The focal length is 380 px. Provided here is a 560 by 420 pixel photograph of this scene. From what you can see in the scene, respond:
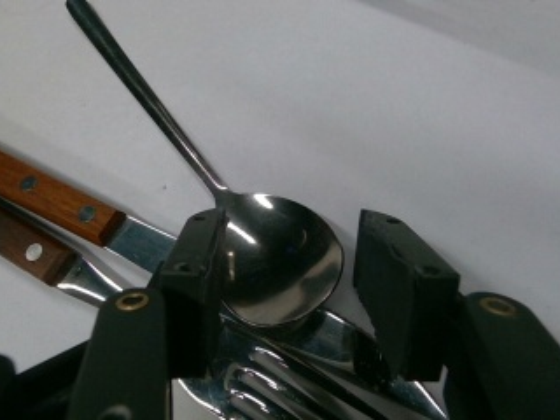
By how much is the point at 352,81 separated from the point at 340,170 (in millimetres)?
38

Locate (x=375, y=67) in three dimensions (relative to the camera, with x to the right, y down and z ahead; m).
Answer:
(0.035, -0.053, 0.144)

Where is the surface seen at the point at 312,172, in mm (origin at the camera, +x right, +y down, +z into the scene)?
(11, -13, 128)

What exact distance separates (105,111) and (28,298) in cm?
7.5

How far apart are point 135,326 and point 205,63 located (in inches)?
4.70

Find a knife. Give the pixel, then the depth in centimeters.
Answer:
(14, 181), 12.6 centimeters

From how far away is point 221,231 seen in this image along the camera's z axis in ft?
0.289

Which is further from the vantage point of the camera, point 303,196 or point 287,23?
point 287,23

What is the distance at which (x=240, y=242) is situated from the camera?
95 mm

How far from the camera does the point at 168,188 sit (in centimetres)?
13.0

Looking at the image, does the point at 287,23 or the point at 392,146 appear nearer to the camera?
the point at 392,146

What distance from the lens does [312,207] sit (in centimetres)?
12.4

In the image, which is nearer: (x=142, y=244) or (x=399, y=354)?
(x=399, y=354)

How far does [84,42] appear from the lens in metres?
0.164

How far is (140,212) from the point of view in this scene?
0.418 feet

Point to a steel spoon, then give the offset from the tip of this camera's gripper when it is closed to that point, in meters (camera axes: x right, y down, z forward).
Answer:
(280, 254), offset (-0.001, 0.004, -0.020)

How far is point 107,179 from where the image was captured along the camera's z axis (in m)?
0.134

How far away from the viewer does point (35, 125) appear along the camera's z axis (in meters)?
0.148

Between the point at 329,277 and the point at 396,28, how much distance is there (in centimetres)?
11.0
